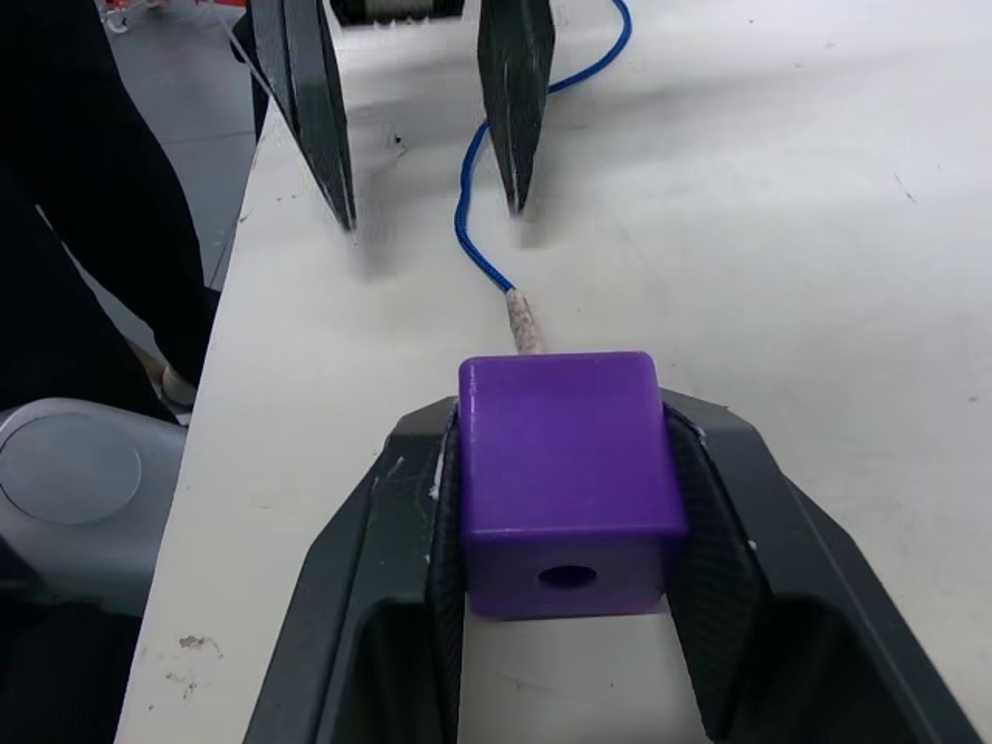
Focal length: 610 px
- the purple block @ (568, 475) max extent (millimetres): 38
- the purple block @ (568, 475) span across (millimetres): 26
